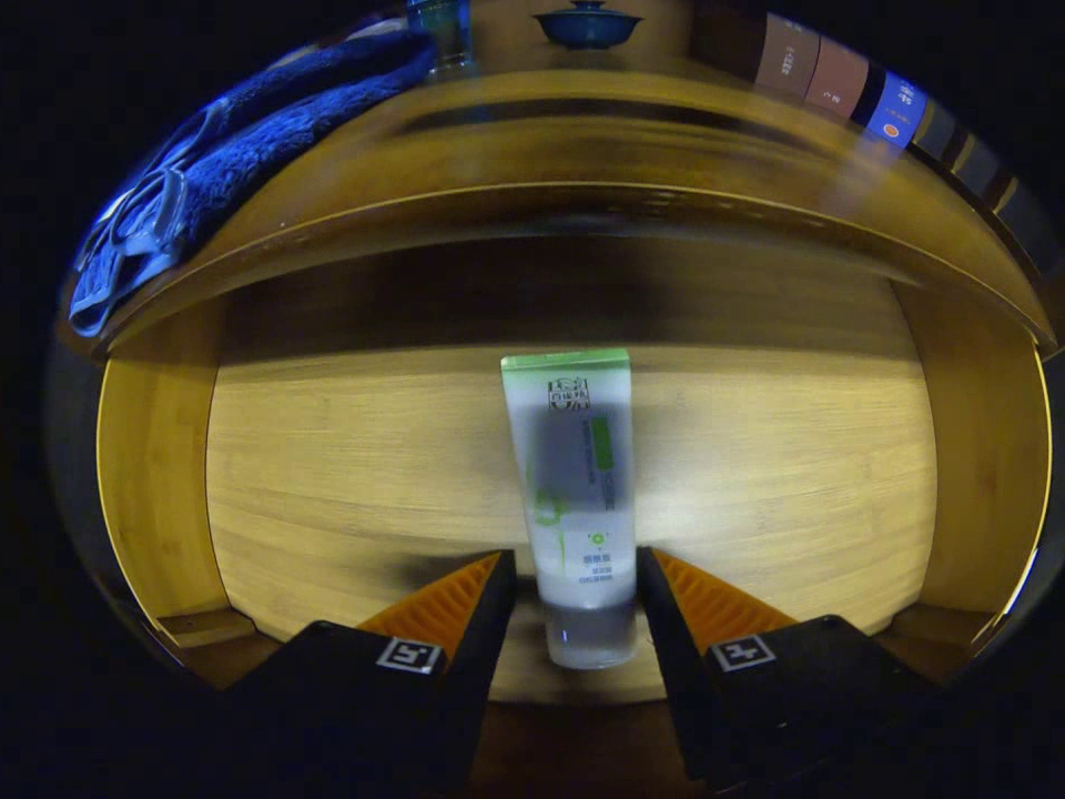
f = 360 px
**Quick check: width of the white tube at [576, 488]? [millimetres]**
Around 38 mm

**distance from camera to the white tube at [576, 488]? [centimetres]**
Around 11.8 cm

